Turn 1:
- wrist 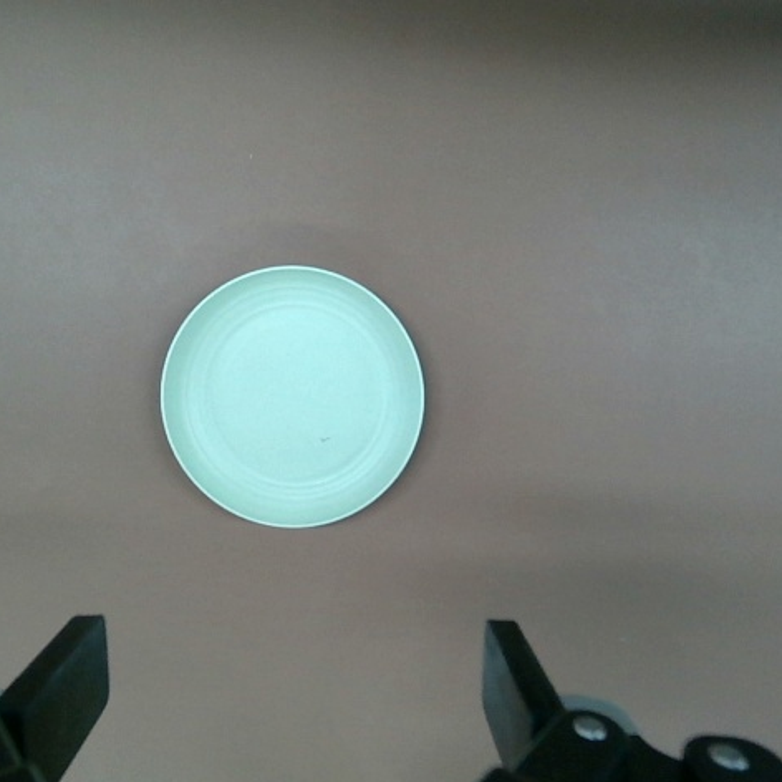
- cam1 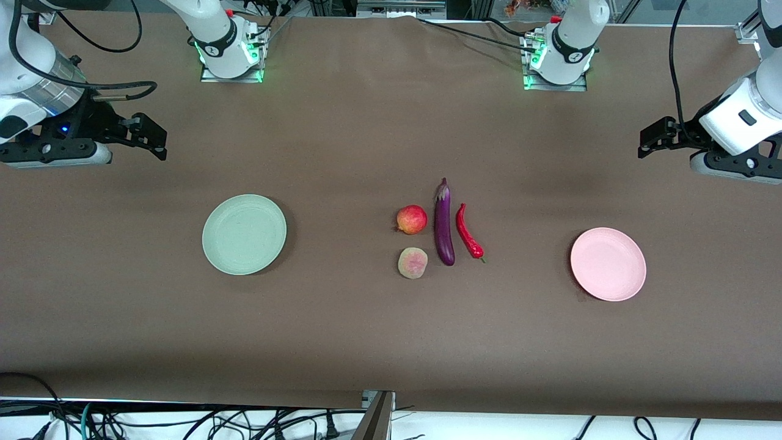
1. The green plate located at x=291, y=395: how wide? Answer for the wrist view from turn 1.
Approximately 228 mm
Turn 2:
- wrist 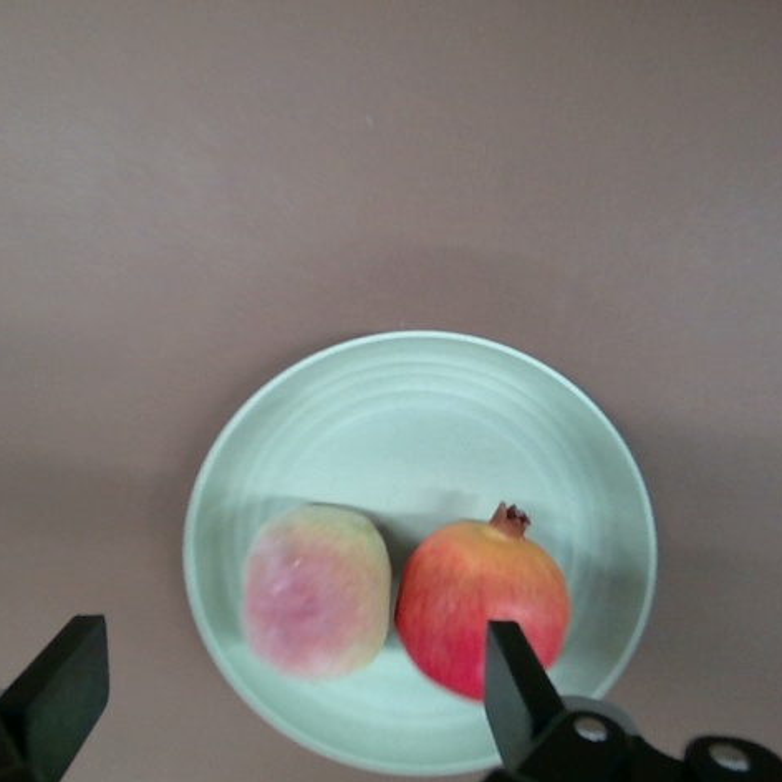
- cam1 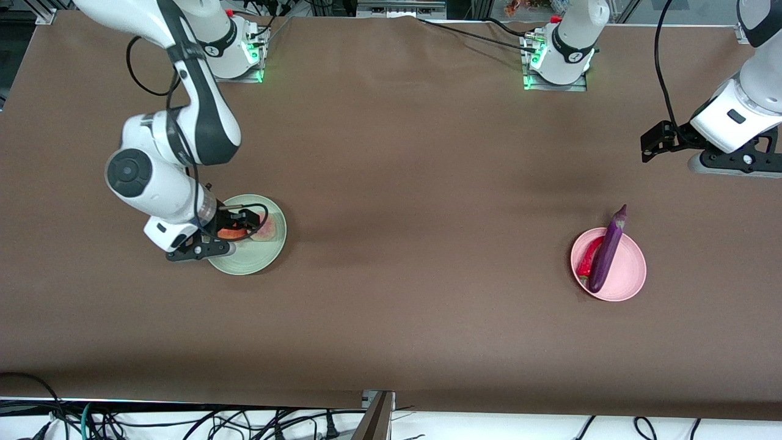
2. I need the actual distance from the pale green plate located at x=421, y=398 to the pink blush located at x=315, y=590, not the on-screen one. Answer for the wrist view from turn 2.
Approximately 104 mm
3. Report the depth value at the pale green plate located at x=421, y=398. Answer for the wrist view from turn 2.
Approximately 315 mm
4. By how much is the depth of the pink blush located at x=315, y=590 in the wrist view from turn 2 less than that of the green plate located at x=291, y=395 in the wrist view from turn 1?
295 mm
